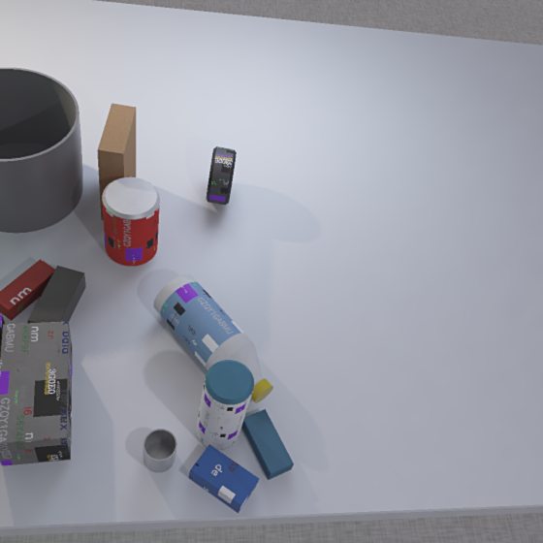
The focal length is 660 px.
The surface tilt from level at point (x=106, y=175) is 90°.
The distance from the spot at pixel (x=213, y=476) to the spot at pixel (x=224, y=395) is 11.7 centimetres.
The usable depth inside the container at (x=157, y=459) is 3.6 centimetres.
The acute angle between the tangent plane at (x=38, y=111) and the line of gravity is 1°.
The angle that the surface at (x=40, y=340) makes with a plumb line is 90°.
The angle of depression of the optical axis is 52°.
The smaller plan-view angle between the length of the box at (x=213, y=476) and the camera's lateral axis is 32°.
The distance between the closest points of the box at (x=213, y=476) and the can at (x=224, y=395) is 0.4 centimetres.
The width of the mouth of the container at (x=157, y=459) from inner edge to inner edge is 3.5 centimetres.
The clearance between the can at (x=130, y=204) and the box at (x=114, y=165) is 0.8 centimetres.
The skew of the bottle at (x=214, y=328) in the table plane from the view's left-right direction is 49°.
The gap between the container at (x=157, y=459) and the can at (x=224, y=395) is 3.1 centimetres.
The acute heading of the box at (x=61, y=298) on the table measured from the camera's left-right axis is 78°.
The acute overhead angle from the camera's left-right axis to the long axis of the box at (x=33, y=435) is 81°.
